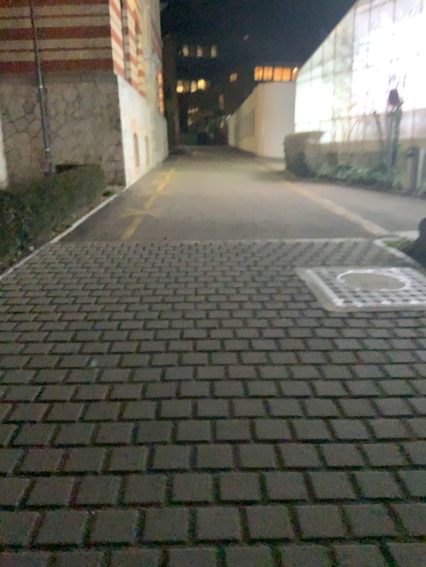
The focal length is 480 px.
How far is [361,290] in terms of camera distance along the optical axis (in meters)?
4.52

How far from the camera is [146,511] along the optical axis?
1.88 meters

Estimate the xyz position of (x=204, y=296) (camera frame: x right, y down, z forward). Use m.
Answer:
(-0.07, 0.18, 4.35)

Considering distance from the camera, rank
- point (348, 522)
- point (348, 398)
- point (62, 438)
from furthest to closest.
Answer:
point (348, 398) → point (62, 438) → point (348, 522)

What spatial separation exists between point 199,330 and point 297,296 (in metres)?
1.15

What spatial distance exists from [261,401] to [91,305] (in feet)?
6.52

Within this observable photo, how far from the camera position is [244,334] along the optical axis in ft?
11.7

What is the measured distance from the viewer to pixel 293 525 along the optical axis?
1.83 m

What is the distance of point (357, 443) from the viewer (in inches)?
91.0

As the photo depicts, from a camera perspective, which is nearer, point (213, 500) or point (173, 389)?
point (213, 500)

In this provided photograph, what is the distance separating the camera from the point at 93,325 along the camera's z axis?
369 cm

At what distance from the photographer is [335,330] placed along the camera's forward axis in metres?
3.63

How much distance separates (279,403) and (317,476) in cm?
61

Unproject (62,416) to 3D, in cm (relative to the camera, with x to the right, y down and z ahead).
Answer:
(-79, 74, 252)

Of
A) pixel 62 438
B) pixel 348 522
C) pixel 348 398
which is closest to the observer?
pixel 348 522

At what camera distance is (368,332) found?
11.8 ft

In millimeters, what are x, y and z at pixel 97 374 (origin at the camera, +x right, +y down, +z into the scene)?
(-710, 603, 2955)

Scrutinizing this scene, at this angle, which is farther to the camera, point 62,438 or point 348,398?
point 348,398

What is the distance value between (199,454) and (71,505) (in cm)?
60

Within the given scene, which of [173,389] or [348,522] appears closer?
[348,522]

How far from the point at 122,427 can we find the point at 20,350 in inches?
49.1

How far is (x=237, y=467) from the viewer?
214 cm

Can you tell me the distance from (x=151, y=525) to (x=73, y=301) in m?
2.69
